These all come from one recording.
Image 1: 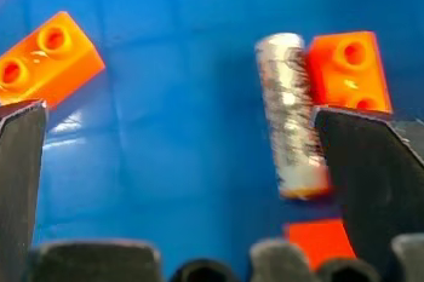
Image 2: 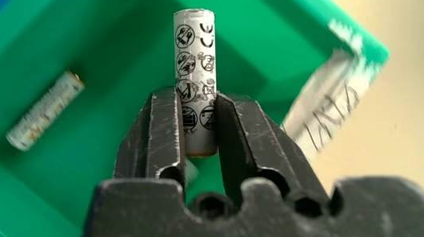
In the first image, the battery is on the right.
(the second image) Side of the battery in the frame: left.
